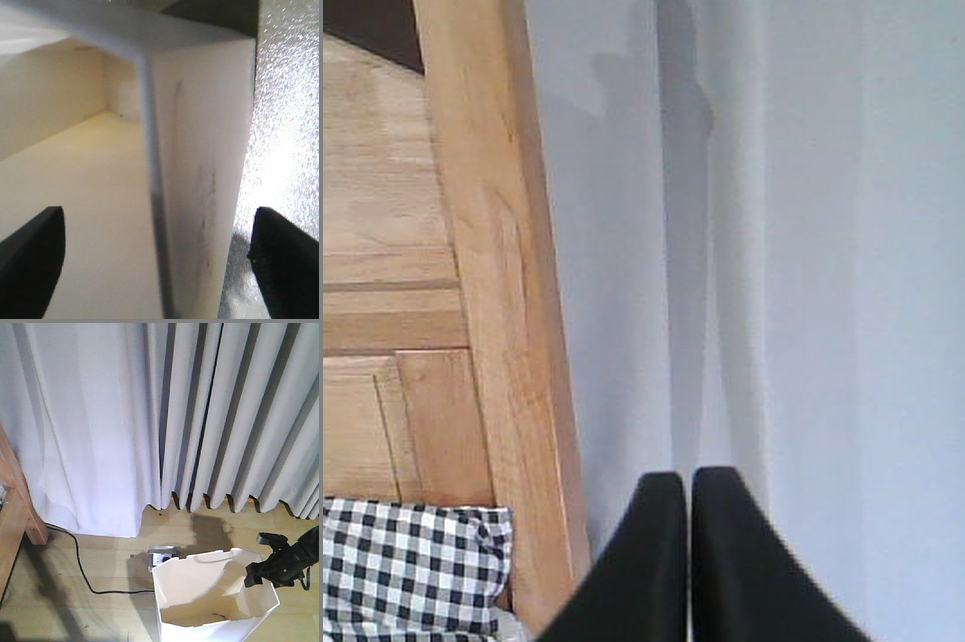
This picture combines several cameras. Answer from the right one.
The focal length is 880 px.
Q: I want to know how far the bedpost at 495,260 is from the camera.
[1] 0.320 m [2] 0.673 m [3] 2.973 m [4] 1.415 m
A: [2]
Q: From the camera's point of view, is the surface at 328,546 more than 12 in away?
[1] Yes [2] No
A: [1]
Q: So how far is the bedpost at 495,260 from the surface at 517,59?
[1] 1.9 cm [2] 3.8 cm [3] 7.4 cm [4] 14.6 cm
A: [4]
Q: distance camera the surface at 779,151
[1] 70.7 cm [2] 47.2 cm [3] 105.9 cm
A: [1]
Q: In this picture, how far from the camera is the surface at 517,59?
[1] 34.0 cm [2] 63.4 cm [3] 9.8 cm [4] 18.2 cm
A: [2]
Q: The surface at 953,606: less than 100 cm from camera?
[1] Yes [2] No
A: [1]
